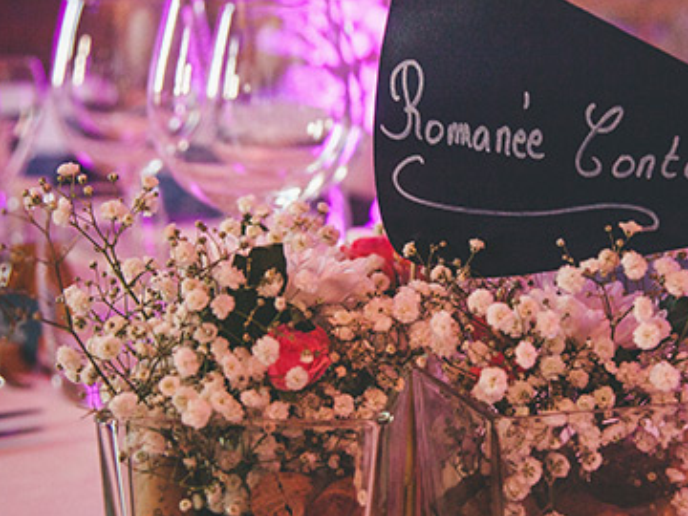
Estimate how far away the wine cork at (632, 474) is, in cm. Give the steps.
Opposite edges: (590, 487), (675, 487)
Real size ~ 4.0 cm
Size in pixels = 675 - 590 = 85 px
Focal length ~ 1420 px
Distance from the camera = focal length * real size / size in pixels = 1420 * 4.0 / 85 = 66.8 cm
